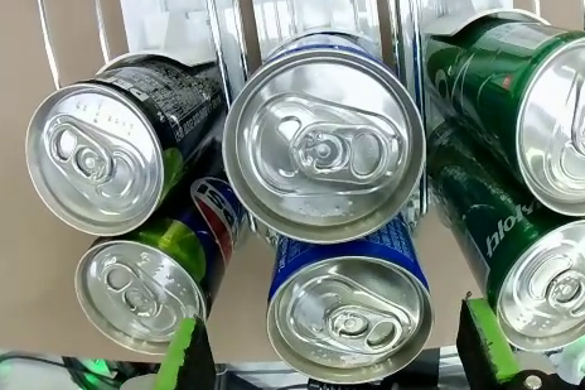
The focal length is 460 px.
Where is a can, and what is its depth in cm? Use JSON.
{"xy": [349, 314], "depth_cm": 13.1}
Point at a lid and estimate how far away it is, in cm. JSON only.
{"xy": [95, 164], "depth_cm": 13.5}
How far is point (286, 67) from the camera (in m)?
0.11
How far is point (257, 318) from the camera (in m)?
0.31
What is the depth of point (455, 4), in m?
0.20
